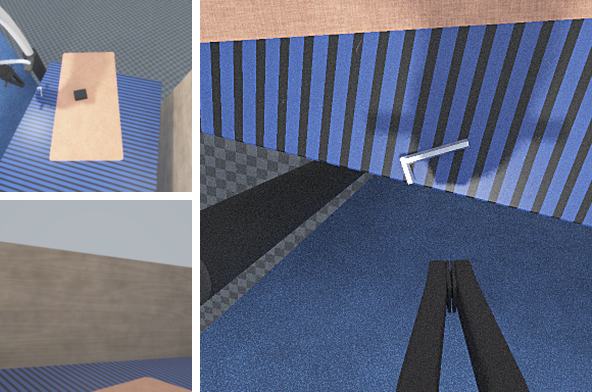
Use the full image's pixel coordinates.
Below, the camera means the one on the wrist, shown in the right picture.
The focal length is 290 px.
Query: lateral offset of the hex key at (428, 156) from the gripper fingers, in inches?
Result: left: 0.5 in
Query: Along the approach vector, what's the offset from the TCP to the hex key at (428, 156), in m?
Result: 0.096 m
